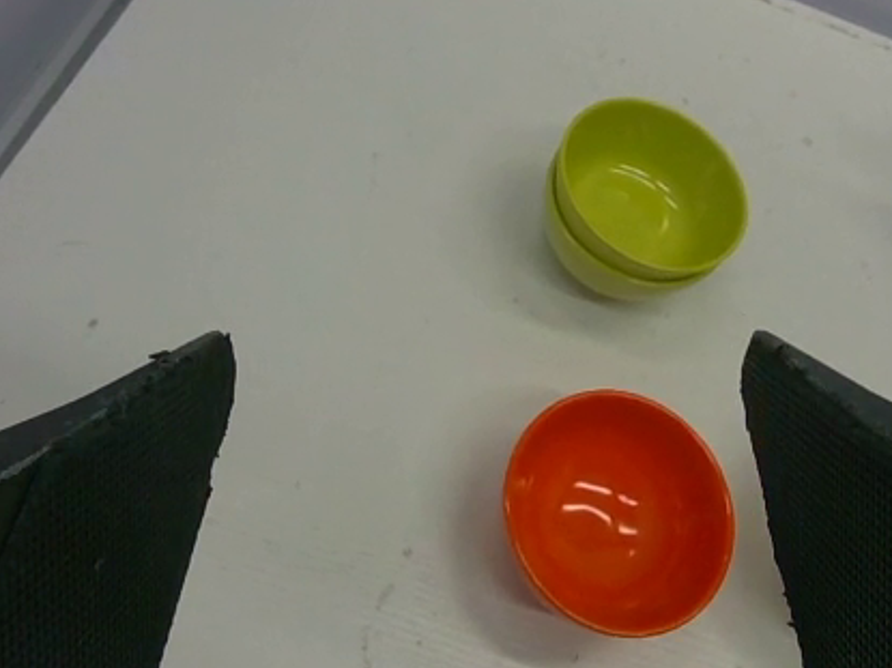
- What gripper opening do I need for the orange bowl seen at (620, 510)? Reply in plain English.
- Looks like 11.0cm.
